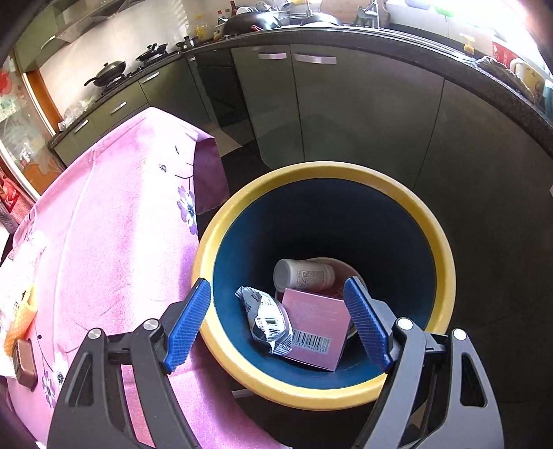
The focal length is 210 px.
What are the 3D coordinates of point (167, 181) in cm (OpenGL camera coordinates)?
(-12.6, 5.5, -22.5)

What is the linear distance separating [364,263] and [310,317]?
4.76 inches

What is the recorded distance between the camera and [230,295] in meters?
0.210

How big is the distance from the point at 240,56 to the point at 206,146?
0.510m

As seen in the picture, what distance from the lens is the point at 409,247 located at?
7.63 inches

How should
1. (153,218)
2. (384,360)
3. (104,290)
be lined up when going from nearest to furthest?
1. (384,360)
2. (104,290)
3. (153,218)

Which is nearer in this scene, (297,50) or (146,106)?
(297,50)

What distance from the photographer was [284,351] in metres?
0.197

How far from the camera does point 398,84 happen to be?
270 mm

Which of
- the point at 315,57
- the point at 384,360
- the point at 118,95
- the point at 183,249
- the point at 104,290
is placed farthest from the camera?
the point at 118,95

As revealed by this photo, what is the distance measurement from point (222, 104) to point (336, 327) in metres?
1.304

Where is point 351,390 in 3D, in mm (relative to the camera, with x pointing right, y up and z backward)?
(53, -112, -108)

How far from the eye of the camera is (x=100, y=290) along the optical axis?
13.0cm

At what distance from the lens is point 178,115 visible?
4.751 feet

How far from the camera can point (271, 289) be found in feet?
0.982

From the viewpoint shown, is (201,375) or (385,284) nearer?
(201,375)

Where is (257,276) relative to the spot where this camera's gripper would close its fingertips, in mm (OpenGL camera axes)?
(-24, -28, -147)

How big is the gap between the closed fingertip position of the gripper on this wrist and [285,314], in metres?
0.097

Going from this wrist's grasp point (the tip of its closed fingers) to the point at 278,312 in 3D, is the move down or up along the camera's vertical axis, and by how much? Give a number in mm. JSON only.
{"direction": "down", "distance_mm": 49}

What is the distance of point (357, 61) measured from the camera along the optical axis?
304mm

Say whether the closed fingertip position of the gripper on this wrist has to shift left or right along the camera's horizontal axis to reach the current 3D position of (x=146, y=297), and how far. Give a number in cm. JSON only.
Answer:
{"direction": "left", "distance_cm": 9.3}

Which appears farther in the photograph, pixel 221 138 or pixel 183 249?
pixel 221 138

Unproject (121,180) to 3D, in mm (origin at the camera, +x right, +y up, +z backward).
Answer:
(-197, 61, -217)

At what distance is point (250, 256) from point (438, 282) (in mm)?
207

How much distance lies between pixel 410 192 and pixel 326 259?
6.49 inches

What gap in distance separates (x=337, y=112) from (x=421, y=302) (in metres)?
0.472

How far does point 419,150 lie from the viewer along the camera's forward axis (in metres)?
0.323
